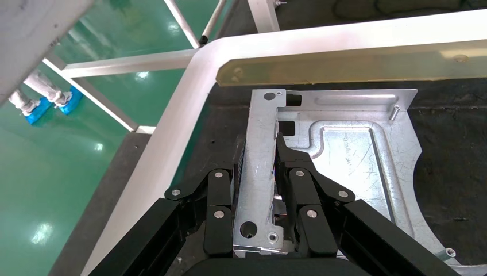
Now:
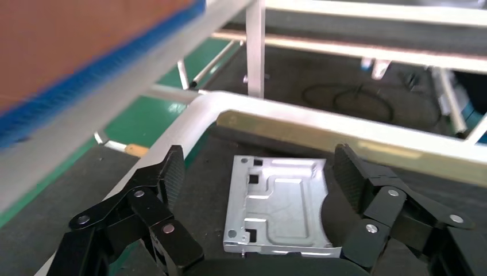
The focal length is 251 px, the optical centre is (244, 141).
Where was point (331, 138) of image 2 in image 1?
[392, 58]
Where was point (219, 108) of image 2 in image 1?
[220, 62]
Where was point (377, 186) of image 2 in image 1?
on the gripper
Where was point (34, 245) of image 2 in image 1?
hidden
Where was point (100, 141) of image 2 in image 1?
[130, 128]
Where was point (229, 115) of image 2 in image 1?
[232, 67]
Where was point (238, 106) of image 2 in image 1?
[244, 51]
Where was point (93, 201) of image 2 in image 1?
hidden
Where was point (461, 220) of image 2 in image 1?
on the gripper
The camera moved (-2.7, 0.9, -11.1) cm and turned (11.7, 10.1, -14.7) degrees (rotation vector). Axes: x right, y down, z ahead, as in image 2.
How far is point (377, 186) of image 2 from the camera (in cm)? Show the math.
Match in image 1: it moves with the camera, so can't triangulate
Depth ≈ 11.4 cm
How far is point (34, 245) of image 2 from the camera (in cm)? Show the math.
Match in image 1: hidden, so can't triangulate
Depth ≈ 70.3 cm
